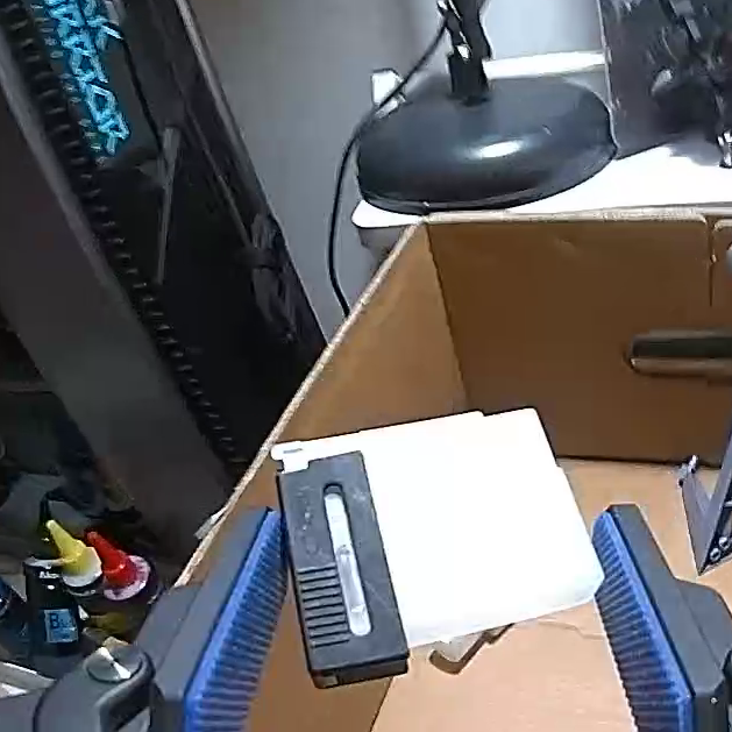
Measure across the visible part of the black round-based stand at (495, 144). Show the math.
Physical span ≈ 13.9 cm
Endpoints: (358, 158), (610, 133)
Apparent span = √((610 − 358)² + (158 − 133)²) = 253 px
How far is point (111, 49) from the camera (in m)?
0.331
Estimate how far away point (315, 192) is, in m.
0.540
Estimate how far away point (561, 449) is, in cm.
39.9
